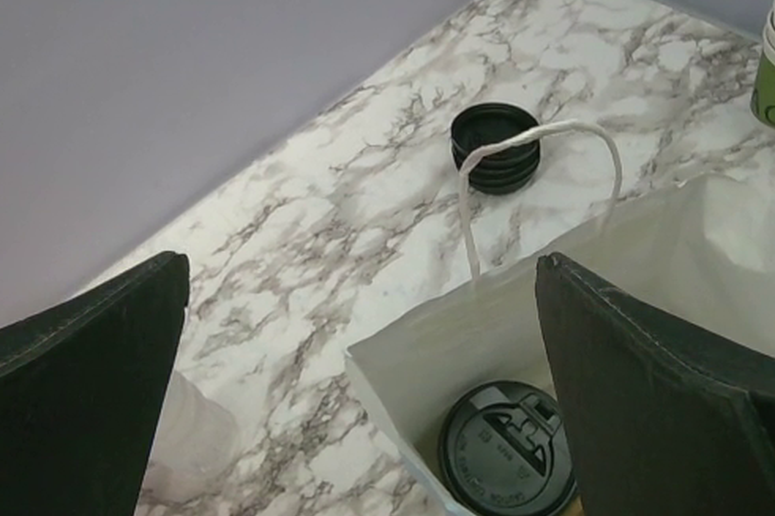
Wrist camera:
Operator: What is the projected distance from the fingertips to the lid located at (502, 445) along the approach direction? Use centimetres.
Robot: approximately 4.1 centimetres
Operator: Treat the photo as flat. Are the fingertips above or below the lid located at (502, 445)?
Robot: above
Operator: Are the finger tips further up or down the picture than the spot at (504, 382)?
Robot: up
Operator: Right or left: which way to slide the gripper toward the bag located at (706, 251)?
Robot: right
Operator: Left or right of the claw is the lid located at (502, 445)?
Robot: right
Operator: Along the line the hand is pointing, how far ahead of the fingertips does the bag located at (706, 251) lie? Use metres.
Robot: approximately 0.113 metres
